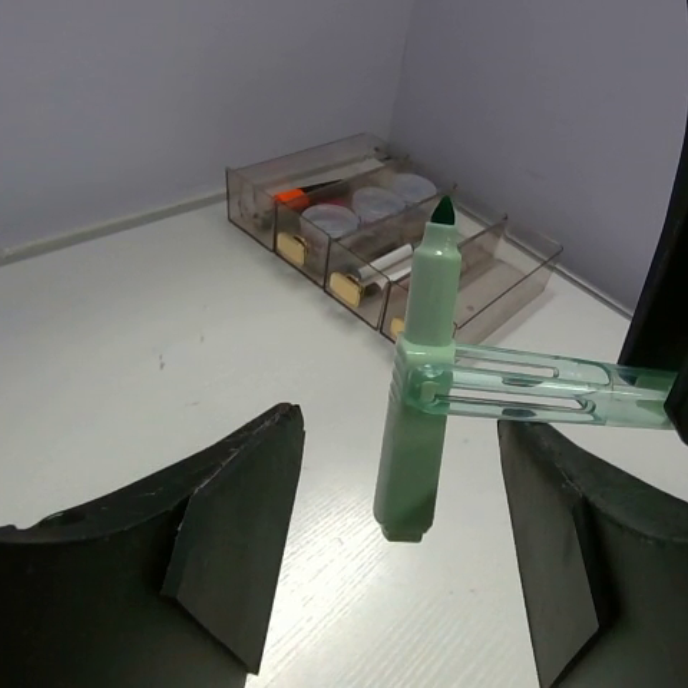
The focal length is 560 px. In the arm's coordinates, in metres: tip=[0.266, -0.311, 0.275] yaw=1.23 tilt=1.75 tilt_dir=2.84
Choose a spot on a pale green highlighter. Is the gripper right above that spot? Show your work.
Pale green highlighter: pixel (576, 390)
Spot straight below the gripper: (397, 413)
Error right in the image ≈ 0.035 m
Error up in the image ≈ -0.013 m (measured parallel to the ground, though from here the point appears above the landing spot)
Image right, in the arm's axes = (cos(yaw), sin(yaw)) = (cos(1.23), sin(1.23)) = (0.334, 0.942)
Image up, in the arm's axes = (-sin(yaw), cos(yaw)) = (-0.942, 0.334)
Move = error right * image right + error up * image up = 0.035 * (0.334, 0.942) + (-0.013) * (-0.942, 0.334) = (0.024, 0.029) m
New position = tip + move = (0.266, -0.311) + (0.024, 0.029) = (0.290, -0.282) m
Distance to move = sqrt(0.024^2 + 0.029^2) = 0.038 m
Lined up (within 0.02 m)? 0.038 >= 0.02, so no
